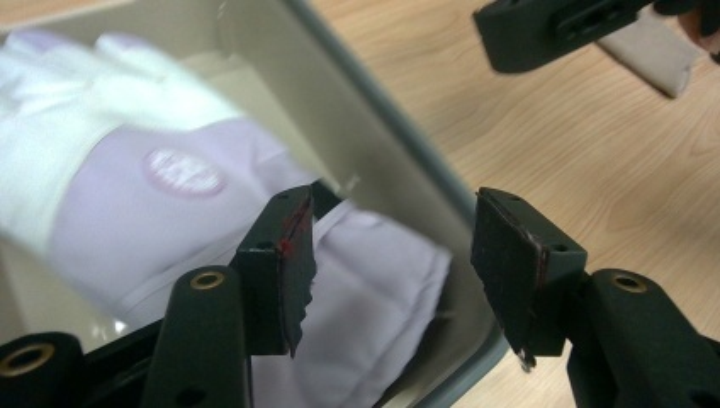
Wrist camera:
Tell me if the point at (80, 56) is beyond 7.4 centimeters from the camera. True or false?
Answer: true
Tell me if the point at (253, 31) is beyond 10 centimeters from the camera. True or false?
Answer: true
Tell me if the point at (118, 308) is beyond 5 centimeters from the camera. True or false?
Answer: true
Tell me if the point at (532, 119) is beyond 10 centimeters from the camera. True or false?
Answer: true
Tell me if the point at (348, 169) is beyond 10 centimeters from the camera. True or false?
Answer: true
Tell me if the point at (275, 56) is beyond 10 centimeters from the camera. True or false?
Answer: true
